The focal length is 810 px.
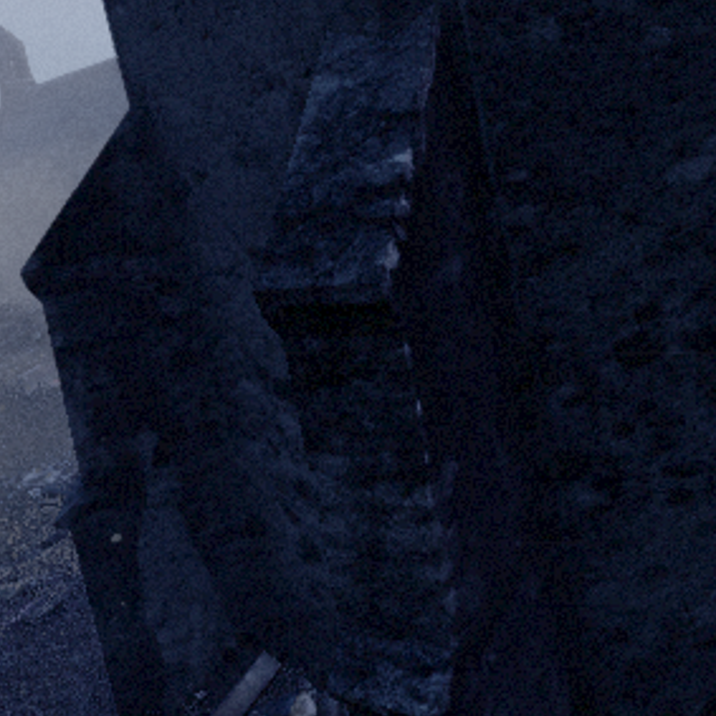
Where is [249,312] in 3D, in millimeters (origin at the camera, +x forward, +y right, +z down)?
(5912, -751, -363)

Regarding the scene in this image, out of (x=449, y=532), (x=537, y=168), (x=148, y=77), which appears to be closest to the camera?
(x=449, y=532)

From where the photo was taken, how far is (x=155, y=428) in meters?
6.59

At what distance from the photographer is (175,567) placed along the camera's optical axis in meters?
6.93

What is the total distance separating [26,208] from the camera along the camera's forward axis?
1558 inches

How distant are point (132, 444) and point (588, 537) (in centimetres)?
350

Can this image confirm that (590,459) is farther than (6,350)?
No

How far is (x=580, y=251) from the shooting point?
4.26m

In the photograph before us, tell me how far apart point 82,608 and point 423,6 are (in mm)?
7504

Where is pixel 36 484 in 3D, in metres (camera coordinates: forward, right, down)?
(13.64, -4.80, 1.75)

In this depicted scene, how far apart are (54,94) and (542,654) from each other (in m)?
48.2

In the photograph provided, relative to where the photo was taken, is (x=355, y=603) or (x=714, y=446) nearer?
(x=355, y=603)

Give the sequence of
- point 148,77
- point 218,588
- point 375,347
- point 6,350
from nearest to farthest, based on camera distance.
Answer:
point 375,347
point 148,77
point 218,588
point 6,350

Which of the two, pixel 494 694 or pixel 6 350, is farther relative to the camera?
pixel 6 350

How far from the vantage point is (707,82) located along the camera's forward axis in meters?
3.97

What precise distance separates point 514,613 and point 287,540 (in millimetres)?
2588

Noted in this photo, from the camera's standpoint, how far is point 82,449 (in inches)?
256

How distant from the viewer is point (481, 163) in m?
4.11

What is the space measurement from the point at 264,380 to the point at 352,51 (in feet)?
9.00

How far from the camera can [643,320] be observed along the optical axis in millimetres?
4392

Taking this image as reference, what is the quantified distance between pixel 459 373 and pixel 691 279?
1.49 metres

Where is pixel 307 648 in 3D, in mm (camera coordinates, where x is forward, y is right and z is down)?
(7060, -349, 2207)

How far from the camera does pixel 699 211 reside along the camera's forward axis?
420 centimetres
